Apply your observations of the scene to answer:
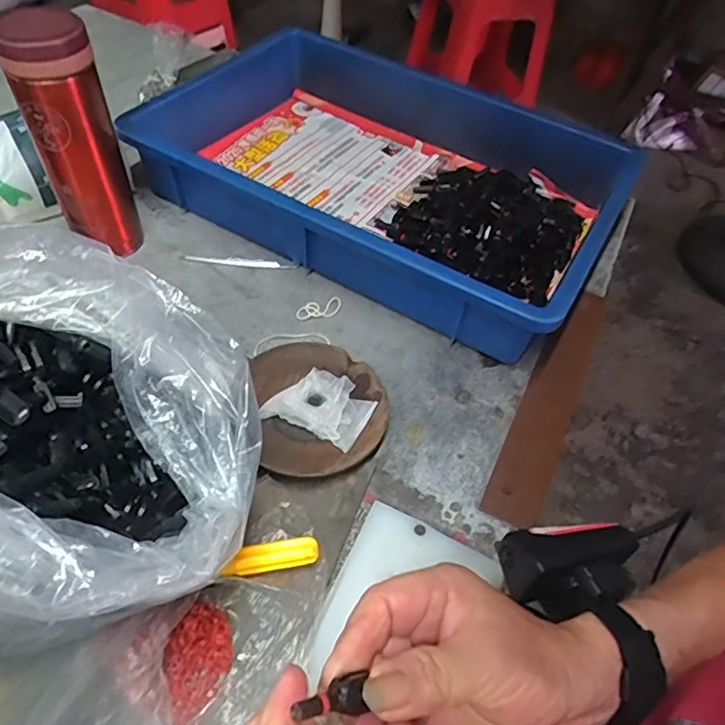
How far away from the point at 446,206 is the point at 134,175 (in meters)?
0.313

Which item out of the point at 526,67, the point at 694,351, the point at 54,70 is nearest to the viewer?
the point at 54,70

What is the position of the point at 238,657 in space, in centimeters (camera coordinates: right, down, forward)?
(-7.0, 16.6, 31.7)

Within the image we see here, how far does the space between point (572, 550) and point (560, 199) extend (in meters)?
0.423

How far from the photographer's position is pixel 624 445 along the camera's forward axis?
3.978ft

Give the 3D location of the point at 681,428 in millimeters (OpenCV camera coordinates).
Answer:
(711, 146, 1255)

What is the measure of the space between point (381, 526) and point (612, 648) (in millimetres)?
151

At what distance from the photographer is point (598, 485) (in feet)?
3.756

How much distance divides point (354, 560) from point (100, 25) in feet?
2.789

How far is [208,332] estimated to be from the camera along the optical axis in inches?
12.85

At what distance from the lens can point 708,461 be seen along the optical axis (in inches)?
47.56

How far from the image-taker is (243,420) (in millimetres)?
309

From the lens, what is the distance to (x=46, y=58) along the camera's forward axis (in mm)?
384

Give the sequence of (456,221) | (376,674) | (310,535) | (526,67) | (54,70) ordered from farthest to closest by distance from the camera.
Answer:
1. (526,67)
2. (456,221)
3. (54,70)
4. (310,535)
5. (376,674)

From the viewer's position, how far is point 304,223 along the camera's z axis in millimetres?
462

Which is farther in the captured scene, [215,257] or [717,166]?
[717,166]

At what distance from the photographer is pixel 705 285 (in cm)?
163.5

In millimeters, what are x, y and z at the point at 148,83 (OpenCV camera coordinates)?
(-252, -328, 663)

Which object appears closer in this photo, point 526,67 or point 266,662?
point 266,662

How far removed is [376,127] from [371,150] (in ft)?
0.179

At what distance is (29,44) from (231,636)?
402 millimetres

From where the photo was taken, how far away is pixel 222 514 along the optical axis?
0.930ft

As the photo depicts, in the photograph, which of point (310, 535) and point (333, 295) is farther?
point (333, 295)
